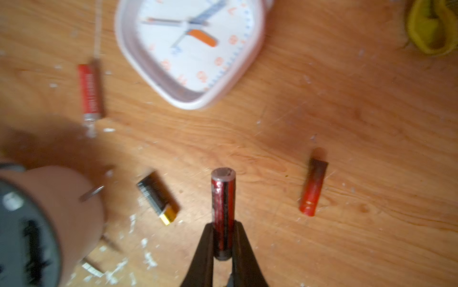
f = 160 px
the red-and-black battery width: 12 millimetres.
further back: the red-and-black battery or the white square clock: The white square clock.
